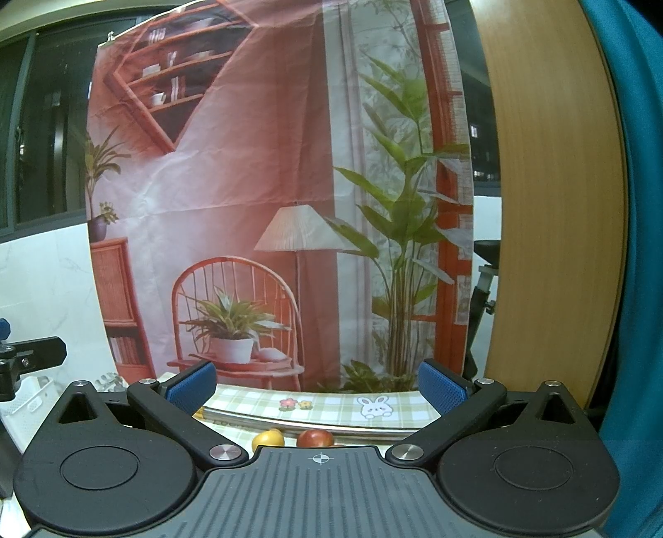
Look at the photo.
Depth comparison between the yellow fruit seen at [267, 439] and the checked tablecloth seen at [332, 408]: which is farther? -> The checked tablecloth.
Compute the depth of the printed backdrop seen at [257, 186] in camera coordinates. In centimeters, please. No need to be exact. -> The camera is 79 centimeters from the printed backdrop seen at [257, 186].
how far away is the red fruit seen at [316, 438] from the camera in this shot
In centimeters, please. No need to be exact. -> It's roughly 50 centimeters from the lens.
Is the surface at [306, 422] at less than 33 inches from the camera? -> yes
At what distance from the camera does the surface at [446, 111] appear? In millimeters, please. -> 700 millimeters from the camera.
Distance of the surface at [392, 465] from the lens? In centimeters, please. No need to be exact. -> 5 centimeters from the camera.
